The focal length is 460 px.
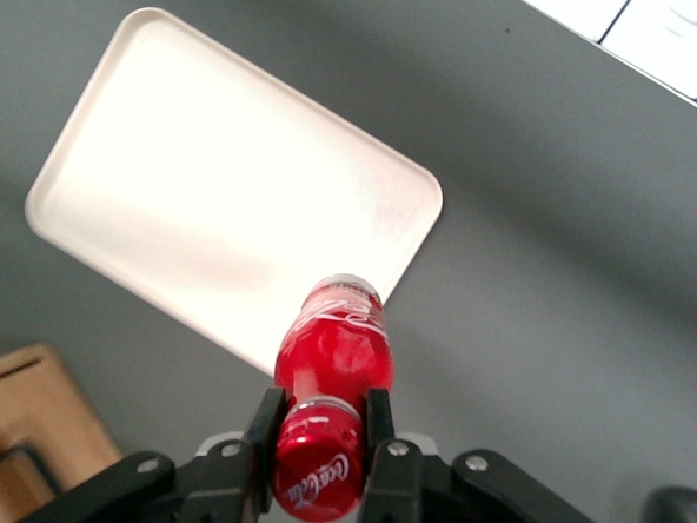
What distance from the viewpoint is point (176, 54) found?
1.547 ft

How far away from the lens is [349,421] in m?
0.13

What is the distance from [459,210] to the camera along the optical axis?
0.48 m

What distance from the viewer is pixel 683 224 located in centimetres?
48.2

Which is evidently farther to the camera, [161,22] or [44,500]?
[161,22]

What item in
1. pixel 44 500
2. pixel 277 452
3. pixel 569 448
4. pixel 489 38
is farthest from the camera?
pixel 569 448

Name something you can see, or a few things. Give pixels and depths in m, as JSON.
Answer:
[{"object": "tray", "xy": [201, 198], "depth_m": 0.483}, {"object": "bottle", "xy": [333, 337], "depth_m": 0.168}]

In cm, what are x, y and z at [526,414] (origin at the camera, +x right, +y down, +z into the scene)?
(19.7, 16.9, 50.0)

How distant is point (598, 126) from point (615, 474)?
0.38 metres

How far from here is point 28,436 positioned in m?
0.41

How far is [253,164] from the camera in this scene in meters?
0.48

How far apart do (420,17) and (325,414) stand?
1.505 ft

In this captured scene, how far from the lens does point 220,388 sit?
1.639 ft

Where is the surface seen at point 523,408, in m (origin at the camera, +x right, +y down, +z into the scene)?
(0.193, 0.162, 0.499)

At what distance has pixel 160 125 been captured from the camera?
0.48 metres

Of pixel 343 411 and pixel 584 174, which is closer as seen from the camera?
pixel 343 411

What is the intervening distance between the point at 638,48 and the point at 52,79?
0.62 m

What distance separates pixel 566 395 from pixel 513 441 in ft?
0.25
